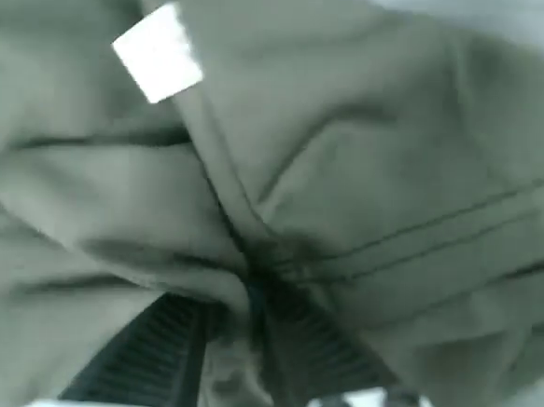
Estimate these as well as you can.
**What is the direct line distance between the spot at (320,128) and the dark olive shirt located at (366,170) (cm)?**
2.0 cm.

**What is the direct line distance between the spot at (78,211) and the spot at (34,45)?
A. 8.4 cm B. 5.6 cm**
B. 5.6 cm

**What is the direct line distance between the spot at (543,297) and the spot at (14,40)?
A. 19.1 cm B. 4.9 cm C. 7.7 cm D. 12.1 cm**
A. 19.1 cm

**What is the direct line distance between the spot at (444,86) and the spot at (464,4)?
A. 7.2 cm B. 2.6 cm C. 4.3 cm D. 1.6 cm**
B. 2.6 cm

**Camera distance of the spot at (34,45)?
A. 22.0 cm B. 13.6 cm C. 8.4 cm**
B. 13.6 cm

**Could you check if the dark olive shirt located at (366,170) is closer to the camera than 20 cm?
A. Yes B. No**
A. Yes

